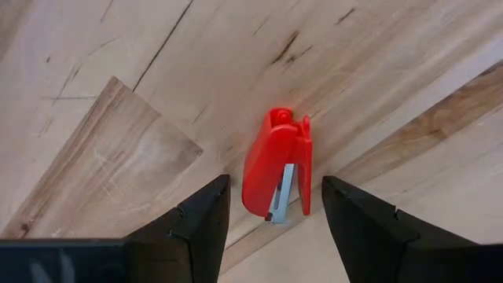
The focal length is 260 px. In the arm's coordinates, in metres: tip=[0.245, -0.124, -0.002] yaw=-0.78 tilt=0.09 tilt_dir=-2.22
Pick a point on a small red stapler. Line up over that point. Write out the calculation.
Small red stapler: at (277, 164)
Going straight down, the gripper lands at: (276, 188)
Error right in the picture ≈ -0.003 m
Error up in the picture ≈ 0.021 m
Picture right, in the arm's axes = (cos(yaw), sin(yaw)) = (cos(-0.78), sin(-0.78)) = (0.711, -0.703)
Picture up, in the arm's axes = (-sin(yaw), cos(yaw)) = (0.703, 0.711)
Move = error right * picture right + error up * picture up = -0.003 * (0.711, -0.703) + 0.021 * (0.703, 0.711) = (0.013, 0.017) m
Goal = tip + move = (0.245, -0.124) + (0.013, 0.017) = (0.258, -0.107) m
Length of the move = sqrt(0.013^2 + 0.017^2) = 0.021 m
Already lined up (within 0.02 m)? 0.021 >= 0.02, so no
